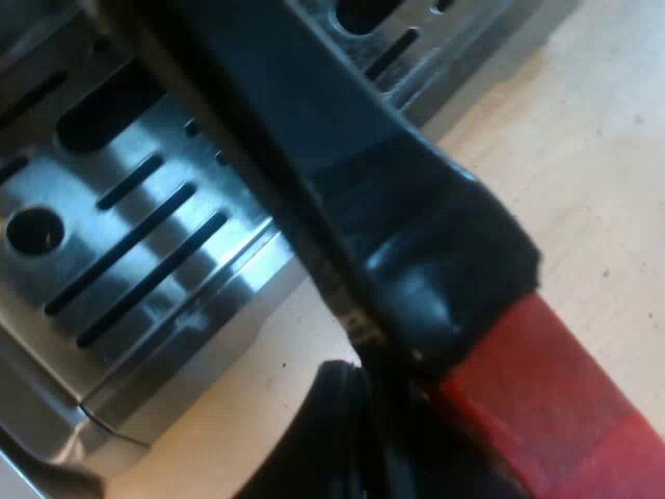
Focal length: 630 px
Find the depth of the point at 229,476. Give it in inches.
10.3 inches.
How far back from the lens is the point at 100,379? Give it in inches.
8.3 inches.
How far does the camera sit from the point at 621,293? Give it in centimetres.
30.6 centimetres.
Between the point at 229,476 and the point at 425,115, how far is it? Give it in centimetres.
17.2 centimetres.
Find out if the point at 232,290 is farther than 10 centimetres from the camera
Yes.
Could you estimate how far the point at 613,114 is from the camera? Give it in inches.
13.0 inches.
